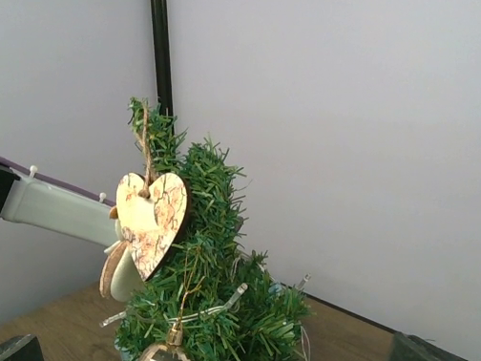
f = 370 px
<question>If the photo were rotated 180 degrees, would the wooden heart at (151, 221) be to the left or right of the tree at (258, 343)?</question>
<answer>right</answer>
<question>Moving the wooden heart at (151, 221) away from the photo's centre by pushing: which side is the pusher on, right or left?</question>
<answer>right</answer>
